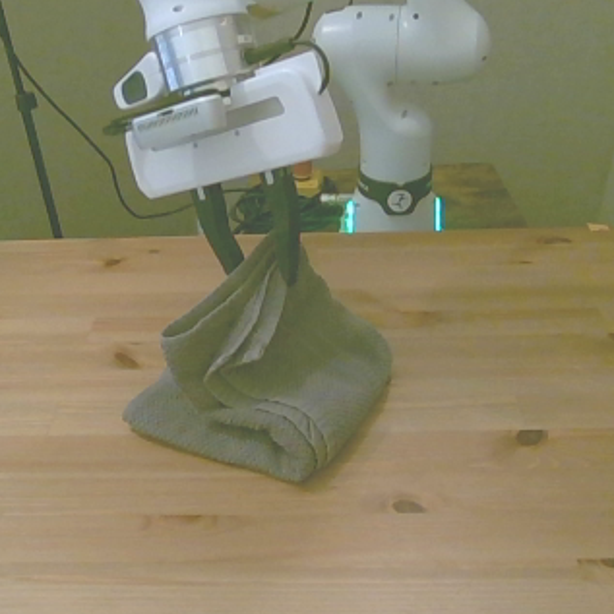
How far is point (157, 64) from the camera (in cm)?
61.5
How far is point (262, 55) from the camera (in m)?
0.605
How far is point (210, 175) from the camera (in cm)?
65.2
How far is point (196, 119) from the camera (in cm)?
64.4
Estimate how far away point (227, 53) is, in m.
0.603
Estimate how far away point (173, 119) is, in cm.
65.3
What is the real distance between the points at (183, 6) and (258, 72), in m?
0.076
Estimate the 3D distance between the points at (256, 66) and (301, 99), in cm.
5.5
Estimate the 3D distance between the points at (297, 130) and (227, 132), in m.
0.066
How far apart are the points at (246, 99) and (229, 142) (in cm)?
4.0
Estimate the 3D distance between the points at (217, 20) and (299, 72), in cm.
7.7
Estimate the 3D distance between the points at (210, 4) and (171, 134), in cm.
11.7
